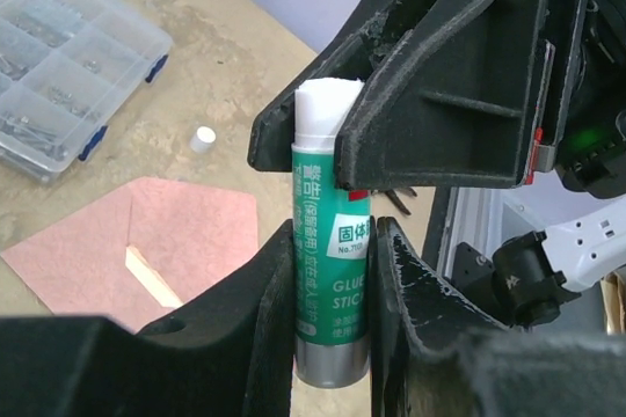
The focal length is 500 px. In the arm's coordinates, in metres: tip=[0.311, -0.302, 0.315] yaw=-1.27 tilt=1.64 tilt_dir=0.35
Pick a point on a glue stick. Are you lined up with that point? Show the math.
Glue stick: at (330, 209)
Going straight down, the gripper lands at: (343, 224)
Error right in the picture ≈ -0.017 m
Error up in the picture ≈ -0.018 m, ignoring height (the point only appears above the landing spot because of the viewpoint)
Picture right, in the arm's axes = (cos(yaw), sin(yaw)) = (cos(-1.27), sin(-1.27)) = (0.296, -0.955)
Picture up, in the arm's axes = (-sin(yaw), cos(yaw)) = (0.955, 0.296)
Move = error right · picture right + error up · picture up = -0.017 · (0.296, -0.955) + (-0.018) · (0.955, 0.296) = (-0.022, 0.011) m
Target = tip + move = (0.311, -0.302) + (-0.022, 0.011) = (0.289, -0.291) m
Distance to move = √((-0.022)² + 0.011²) = 0.025 m
Lined up (within 0.02 m)? 0.025 ≥ 0.02, so no
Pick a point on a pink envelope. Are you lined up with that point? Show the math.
Pink envelope: at (187, 222)
Going straight down, the gripper lands at: (343, 224)
Error right in the picture ≈ 0.010 m, ignoring height (the point only appears left of the landing spot because of the viewpoint)
Error up in the picture ≈ 0.191 m
Picture right, in the arm's axes = (cos(yaw), sin(yaw)) = (cos(-1.27), sin(-1.27)) = (0.296, -0.955)
Picture up, in the arm's axes = (-sin(yaw), cos(yaw)) = (0.955, 0.296)
Move = error right · picture right + error up · picture up = 0.010 · (0.296, -0.955) + 0.191 · (0.955, 0.296) = (0.185, 0.047) m
Target = tip + move = (0.311, -0.302) + (0.185, 0.047) = (0.496, -0.255) m
Distance to move = √(0.185² + 0.047²) = 0.191 m
Lined up (within 0.02 m)? 0.191 ≥ 0.02, so no
